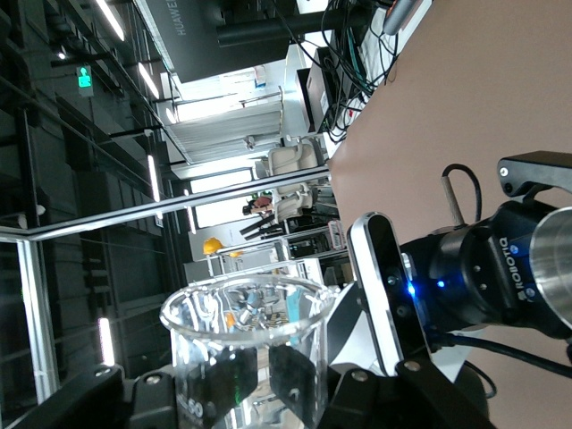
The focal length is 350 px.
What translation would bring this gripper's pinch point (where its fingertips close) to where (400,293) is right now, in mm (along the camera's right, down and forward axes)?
(86, -8, 67)

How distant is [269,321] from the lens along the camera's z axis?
12.9cm

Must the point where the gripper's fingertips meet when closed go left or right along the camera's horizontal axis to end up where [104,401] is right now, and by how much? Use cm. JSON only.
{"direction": "left", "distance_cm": 4.0}

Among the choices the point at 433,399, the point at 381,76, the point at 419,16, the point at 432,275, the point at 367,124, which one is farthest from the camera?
the point at 367,124

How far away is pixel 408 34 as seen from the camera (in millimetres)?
601

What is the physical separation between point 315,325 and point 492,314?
0.554ft

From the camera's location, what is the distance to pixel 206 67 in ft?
3.029

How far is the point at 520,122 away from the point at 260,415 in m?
0.445

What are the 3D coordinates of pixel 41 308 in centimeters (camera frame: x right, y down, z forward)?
(-88.1, 33.2, 122.3)

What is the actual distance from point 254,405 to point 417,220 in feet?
2.214

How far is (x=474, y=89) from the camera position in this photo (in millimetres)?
465

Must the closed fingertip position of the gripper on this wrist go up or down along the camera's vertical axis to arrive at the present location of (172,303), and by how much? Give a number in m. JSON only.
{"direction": "up", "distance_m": 0.031}

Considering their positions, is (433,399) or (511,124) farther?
(511,124)

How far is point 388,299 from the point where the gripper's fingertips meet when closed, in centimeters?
10.0

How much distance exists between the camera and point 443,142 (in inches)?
22.06

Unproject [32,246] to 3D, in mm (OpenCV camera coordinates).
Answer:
(-940, 112, 1259)

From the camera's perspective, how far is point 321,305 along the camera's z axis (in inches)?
4.64

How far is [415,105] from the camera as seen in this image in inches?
24.60

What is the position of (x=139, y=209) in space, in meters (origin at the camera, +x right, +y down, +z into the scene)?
(-0.548, -0.023, 1.272)

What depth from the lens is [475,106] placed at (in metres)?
0.468

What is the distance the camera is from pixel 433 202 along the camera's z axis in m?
0.632

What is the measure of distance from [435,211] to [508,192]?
1.503ft

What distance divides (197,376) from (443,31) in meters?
0.571

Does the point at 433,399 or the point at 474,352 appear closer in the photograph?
the point at 433,399

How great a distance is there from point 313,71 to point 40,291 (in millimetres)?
1233

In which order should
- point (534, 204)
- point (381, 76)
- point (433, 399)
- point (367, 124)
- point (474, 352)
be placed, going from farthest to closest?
point (367, 124)
point (381, 76)
point (474, 352)
point (534, 204)
point (433, 399)

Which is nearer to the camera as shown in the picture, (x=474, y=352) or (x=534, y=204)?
(x=534, y=204)
